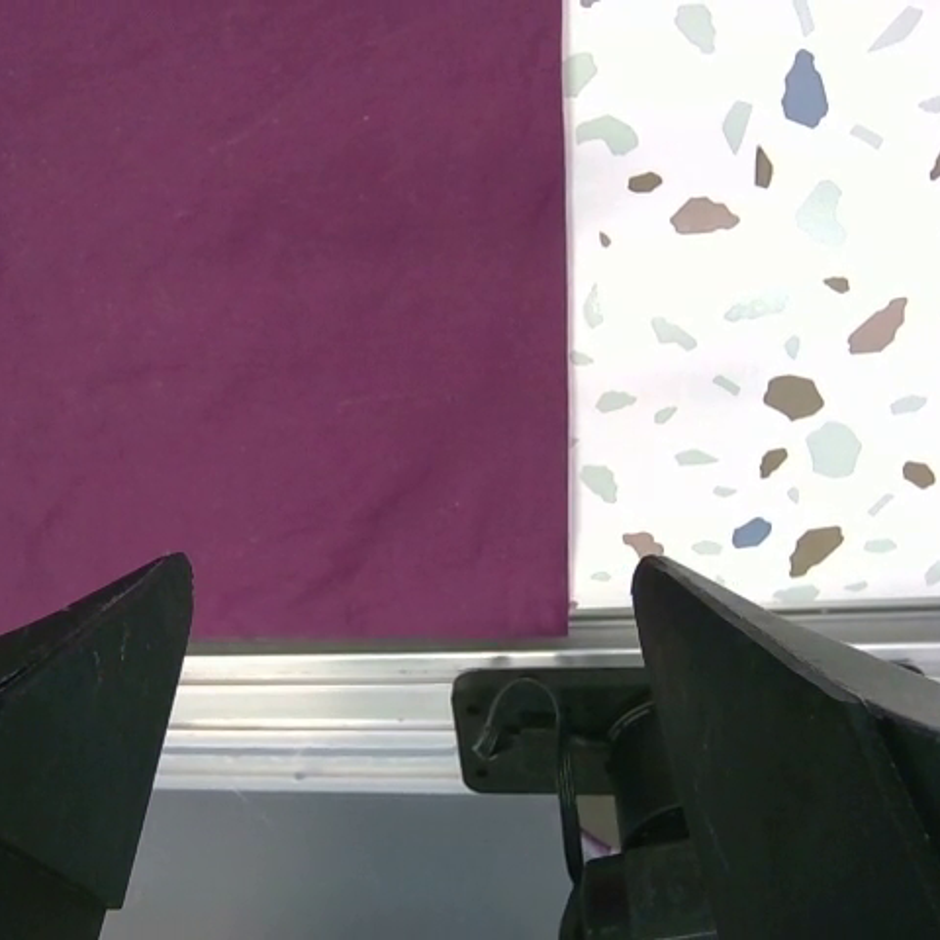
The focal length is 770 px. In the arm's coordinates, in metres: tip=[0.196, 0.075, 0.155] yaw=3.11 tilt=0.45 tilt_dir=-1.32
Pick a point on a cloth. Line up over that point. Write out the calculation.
Cloth: at (153, 279)
Spot straight below the gripper: (470, 360)
Gap right in the picture ≈ -0.116 m
Gap up in the picture ≈ 0.027 m
Picture right, in the arm's axes = (cos(yaw), sin(yaw)) = (cos(3.11), sin(3.11)) = (-1.000, 0.032)
Picture up, in the arm's axes = (-sin(yaw), cos(yaw)) = (-0.032, -1.000)
Move = gap right × picture right + gap up × picture up = -0.116 × (-1.000, 0.032) + 0.027 × (-0.032, -1.000) = (0.115, -0.031) m
Target = tip + move = (0.196, 0.075) + (0.115, -0.031) = (0.311, 0.044) m
Distance to move = √(0.115² + (-0.031)²) = 0.119 m
Lined up before moving (within 0.02 m)? 0.119 ≥ 0.02, so no
